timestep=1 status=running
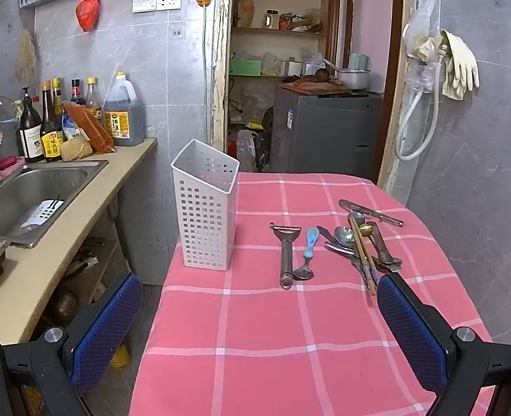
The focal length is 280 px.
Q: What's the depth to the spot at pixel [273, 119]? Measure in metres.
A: About 1.727 m.
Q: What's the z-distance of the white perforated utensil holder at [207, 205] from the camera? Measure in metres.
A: About 0.361 m.
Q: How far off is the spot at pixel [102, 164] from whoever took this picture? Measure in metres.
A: About 0.716 m.
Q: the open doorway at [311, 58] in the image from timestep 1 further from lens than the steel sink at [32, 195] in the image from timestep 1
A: Yes.
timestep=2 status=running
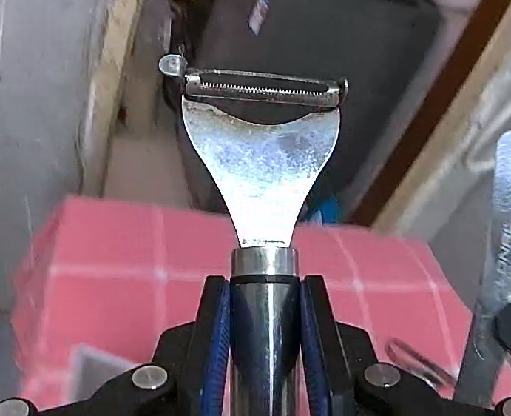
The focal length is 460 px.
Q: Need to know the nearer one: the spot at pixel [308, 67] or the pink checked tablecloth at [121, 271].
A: The pink checked tablecloth at [121, 271].
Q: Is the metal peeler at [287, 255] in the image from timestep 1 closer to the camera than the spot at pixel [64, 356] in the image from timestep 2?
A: No.
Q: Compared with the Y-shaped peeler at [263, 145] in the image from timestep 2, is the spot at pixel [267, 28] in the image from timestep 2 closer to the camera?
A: No.
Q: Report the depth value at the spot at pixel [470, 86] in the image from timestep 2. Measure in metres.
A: About 0.846 m.
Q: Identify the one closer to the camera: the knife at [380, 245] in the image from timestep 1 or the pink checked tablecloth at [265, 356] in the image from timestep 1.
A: The pink checked tablecloth.
